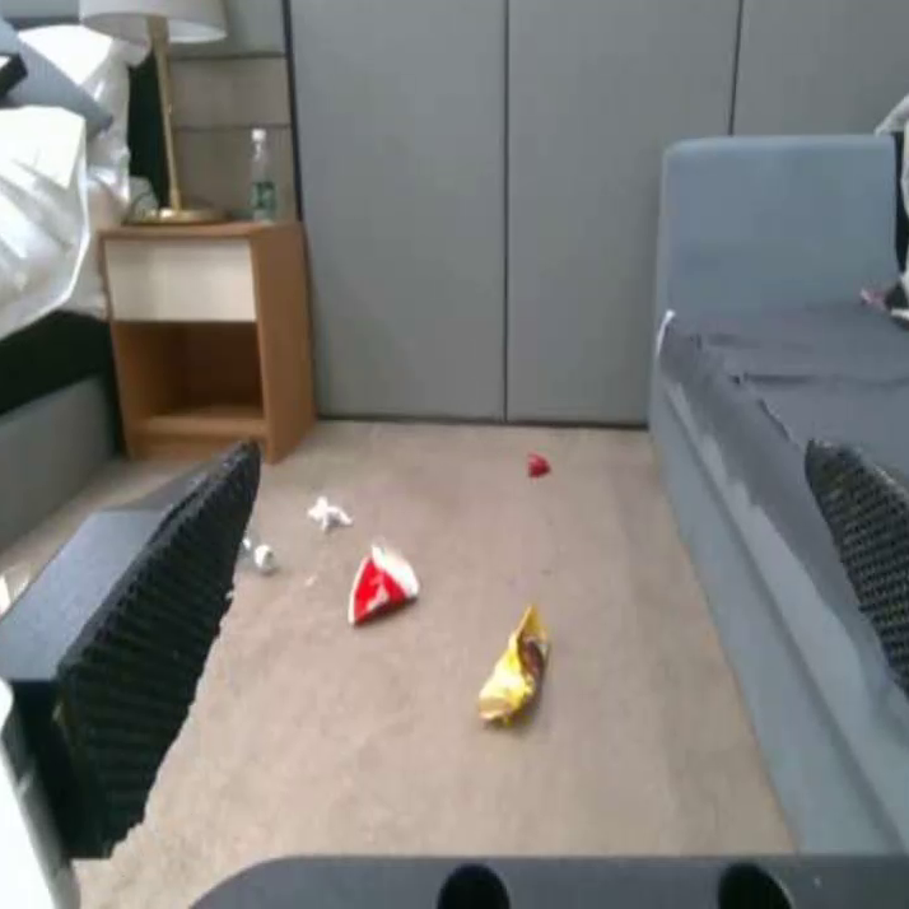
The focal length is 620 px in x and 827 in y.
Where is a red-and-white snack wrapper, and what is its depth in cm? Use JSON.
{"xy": [381, 584], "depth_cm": 99.1}
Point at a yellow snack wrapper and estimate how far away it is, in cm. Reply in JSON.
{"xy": [514, 667], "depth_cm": 82.4}
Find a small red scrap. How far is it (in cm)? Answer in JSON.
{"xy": [536, 466], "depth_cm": 140.4}
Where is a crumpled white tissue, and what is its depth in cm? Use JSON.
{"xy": [329, 513], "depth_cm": 123.4}
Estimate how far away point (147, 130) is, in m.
1.589
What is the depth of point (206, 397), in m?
1.689
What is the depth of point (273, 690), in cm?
79.5
